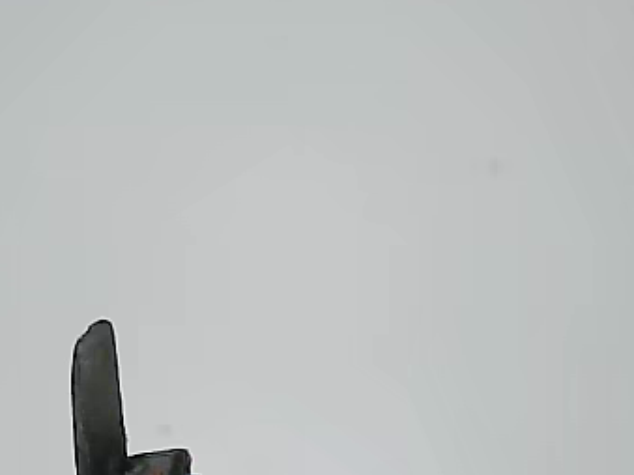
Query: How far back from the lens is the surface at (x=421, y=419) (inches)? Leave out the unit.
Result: 13
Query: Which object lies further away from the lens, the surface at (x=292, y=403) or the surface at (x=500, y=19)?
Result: surface at (x=500, y=19)
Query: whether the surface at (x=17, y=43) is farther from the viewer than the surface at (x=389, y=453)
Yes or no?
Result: Yes.
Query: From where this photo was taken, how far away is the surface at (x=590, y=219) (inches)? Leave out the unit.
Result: 15
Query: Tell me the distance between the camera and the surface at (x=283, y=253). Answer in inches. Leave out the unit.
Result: 14
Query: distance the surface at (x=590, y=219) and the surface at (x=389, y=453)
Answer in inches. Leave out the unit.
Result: 4
